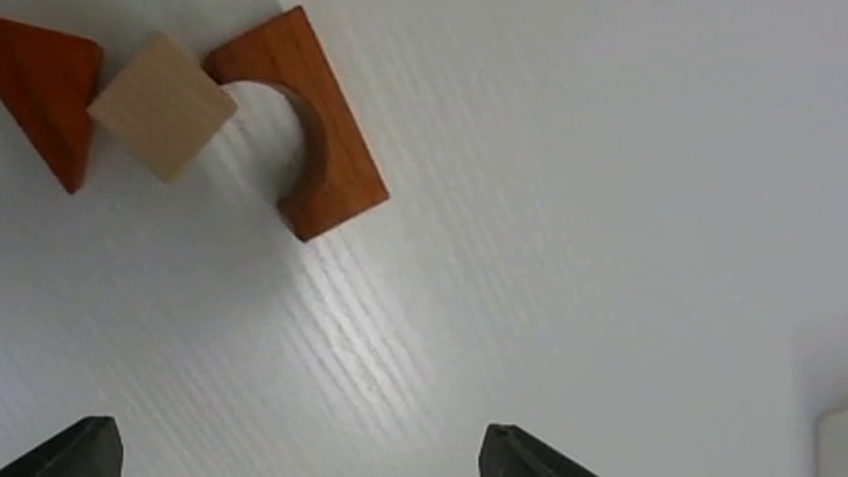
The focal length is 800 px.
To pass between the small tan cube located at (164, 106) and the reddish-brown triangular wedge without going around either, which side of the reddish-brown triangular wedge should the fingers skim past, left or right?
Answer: right
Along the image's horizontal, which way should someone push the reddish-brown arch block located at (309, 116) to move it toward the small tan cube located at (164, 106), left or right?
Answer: left
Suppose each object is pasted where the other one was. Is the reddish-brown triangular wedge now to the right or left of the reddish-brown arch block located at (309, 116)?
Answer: right
